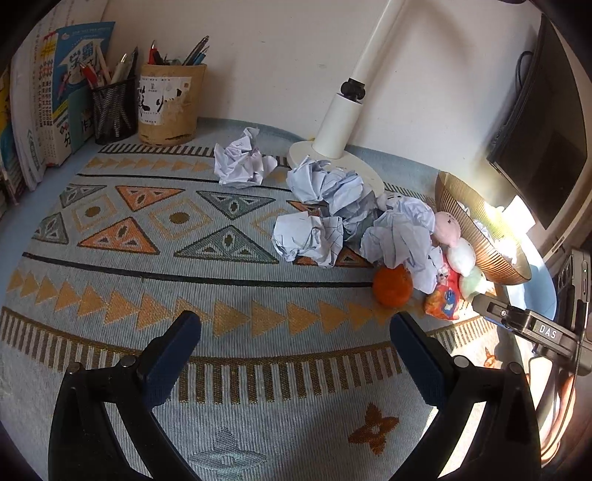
Q: Give me the range from the camera to point (323, 375).
A: 13.8 centimetres
Q: From the camera's viewpoint, is point (250, 337) closer in than point (191, 148)?
A: yes
Q: Please tell me the depth of point (158, 160) as seen from the camera.
A: 24.1 centimetres
Q: how far point (178, 294) from point (155, 177)
A: 15.5 centimetres
Q: Point (155, 177) closer than 50 centimetres to the lens?
A: yes
